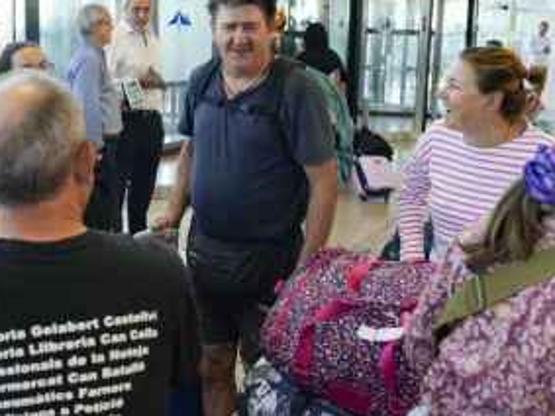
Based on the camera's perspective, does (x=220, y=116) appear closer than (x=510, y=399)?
No

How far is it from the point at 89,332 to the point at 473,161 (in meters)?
1.74

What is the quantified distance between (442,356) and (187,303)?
40cm

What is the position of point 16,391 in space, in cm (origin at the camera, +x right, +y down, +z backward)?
(-37, 27, -121)

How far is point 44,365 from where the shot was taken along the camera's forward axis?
1216mm

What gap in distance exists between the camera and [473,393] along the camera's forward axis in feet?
4.15

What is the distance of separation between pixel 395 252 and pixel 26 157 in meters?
2.13

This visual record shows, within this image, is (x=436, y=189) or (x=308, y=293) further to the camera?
(x=436, y=189)

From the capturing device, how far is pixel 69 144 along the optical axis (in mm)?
1218

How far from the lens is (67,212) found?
4.08ft

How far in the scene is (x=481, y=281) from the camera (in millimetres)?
1276

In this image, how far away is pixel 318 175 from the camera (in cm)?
257

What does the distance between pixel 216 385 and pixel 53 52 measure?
7.32 metres

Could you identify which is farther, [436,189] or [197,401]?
[436,189]

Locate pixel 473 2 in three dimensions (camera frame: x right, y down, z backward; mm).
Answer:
(3239, -3440, -14946)

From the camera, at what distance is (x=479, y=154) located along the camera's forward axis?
8.92 ft

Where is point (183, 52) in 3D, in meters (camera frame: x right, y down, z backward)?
(-1.15, -1.91, -10.46)

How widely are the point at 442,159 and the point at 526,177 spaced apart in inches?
61.2

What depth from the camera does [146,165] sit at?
570 centimetres

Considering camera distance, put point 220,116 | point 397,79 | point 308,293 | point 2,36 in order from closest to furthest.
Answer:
point 308,293 → point 220,116 → point 2,36 → point 397,79

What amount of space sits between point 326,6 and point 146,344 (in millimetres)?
11155

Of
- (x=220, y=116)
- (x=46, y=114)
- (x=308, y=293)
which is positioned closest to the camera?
(x=46, y=114)

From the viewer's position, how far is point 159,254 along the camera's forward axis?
1.35m
